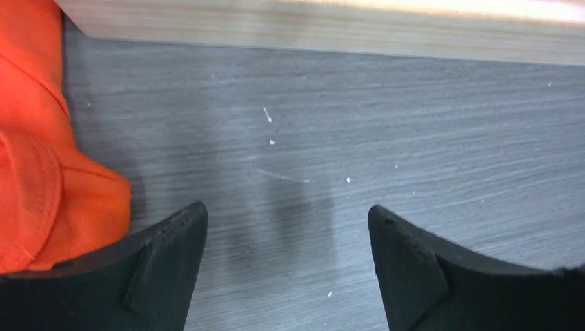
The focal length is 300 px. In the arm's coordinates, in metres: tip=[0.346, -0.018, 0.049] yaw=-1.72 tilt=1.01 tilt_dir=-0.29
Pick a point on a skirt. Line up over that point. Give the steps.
Skirt: pixel (86, 207)
Where the gripper would land: (276, 203)
Gap right in the image ≈ -0.092 m
Gap up in the image ≈ -0.002 m
Image right, in the arm's axes = (cos(yaw), sin(yaw)) = (cos(-1.72), sin(-1.72)) = (-0.149, -0.989)
Image up, in the arm's axes = (-sin(yaw), cos(yaw)) = (0.989, -0.149)
Move = gap right × image right + gap up × image up = -0.092 × (-0.149, -0.989) + (-0.002) × (0.989, -0.149) = (0.012, 0.091) m
Target = tip + move = (0.346, -0.018) + (0.012, 0.091) = (0.358, 0.073) m
Distance to move = √(0.012² + 0.091²) = 0.092 m
Lined up to begin with (within 0.02 m)? 0.092 ≥ 0.02, so no
